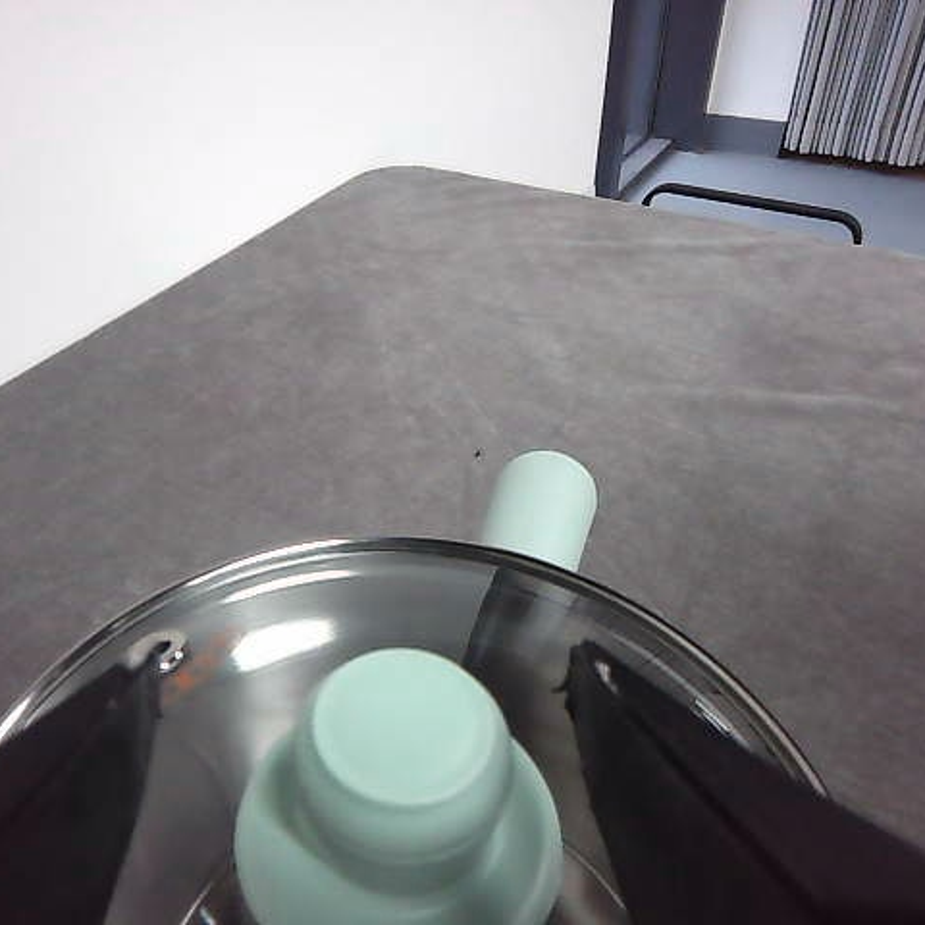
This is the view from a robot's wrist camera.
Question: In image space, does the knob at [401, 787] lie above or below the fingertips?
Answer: below

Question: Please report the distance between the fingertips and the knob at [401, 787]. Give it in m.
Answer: ~0.016 meters

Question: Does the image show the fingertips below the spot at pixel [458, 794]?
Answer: no

